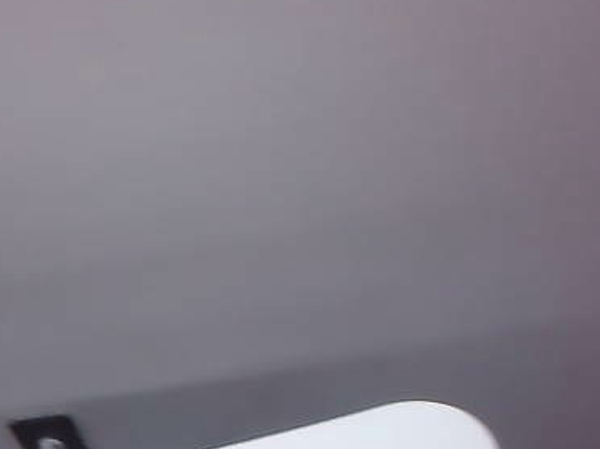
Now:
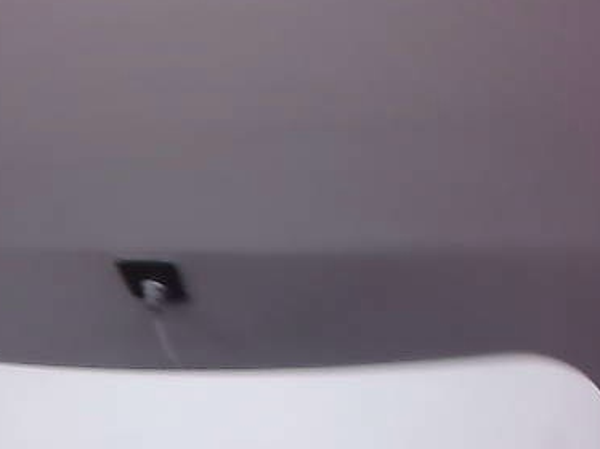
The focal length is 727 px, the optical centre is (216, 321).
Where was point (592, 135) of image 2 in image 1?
[432, 218]
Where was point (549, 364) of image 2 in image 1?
[426, 406]
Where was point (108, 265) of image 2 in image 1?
[1, 428]
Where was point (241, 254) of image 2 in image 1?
[135, 392]
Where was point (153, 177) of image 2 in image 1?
[33, 323]
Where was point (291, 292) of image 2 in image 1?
[193, 427]
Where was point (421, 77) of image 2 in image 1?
[266, 185]
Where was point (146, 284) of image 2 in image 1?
[43, 443]
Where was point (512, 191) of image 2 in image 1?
[376, 284]
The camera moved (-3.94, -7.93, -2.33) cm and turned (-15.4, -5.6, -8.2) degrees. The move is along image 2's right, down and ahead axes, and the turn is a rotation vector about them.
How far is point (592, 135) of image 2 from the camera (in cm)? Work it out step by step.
In image 1: (432, 218)
Lens distortion: small
With the camera's turn undone = (432, 218) rotated by (15.4, 5.6, 8.2) degrees = (561, 40)
Disparity in y = 40 - 135 = -95 px
Pixels from centre = 40 - 321 = -281 px
Depth = (focal length * move down - pixels from centre * move ahead) / disparity = (727 * (-7.93) - (-281) * (-2.33)) / (-95) = (-5765.11 - 654.73) / (-95) = -6419.84 / (-95) = 67.6 cm
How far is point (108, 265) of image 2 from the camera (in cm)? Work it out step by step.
In image 1: (1, 428)
Lens distortion: small
With the camera's turn undone = (1, 428) rotated by (15.4, 5.6, 8.2) degrees = (77, 206)
Disparity in y = 206 - 265 = -59 px
Pixels from centre = 206 - 321 = -115 px
Depth = (focal length * move down - pixels from centre * move ahead) / disparity = (727 * (-7.93) - (-115) * (-2.33)) / (-59) = (-5765.11 - 267.95) / (-59) = -6033.06 / (-59) = 102.3 cm
